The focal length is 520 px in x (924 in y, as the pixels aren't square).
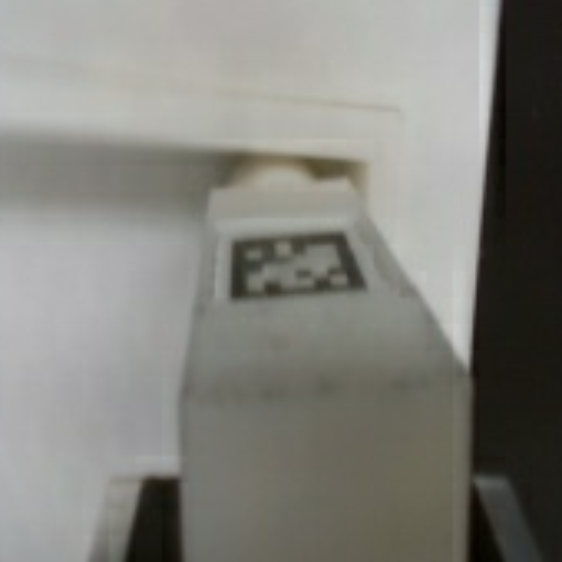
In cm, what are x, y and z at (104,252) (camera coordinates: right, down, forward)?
(-4.8, -0.4, 14.2)

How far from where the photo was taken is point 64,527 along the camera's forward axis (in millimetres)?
155

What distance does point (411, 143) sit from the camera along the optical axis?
0.385 ft

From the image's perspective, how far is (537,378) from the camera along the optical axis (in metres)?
0.16

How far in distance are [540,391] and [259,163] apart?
0.10 meters

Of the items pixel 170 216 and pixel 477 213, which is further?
pixel 170 216

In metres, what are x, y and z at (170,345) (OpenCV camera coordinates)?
(-0.031, 0.010, 0.148)

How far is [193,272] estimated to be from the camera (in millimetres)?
145

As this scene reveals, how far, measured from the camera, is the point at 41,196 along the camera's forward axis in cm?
13.8

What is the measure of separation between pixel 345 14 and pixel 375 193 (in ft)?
0.08

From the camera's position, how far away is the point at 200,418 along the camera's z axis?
2.47 inches

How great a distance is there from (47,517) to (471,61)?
0.439 feet

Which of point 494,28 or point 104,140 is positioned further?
point 104,140

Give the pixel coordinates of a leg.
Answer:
(309, 371)

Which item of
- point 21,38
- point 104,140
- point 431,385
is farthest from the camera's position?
point 104,140

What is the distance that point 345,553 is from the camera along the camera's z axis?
68mm

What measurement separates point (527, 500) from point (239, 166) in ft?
0.36

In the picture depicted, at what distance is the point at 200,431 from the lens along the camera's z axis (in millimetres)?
63
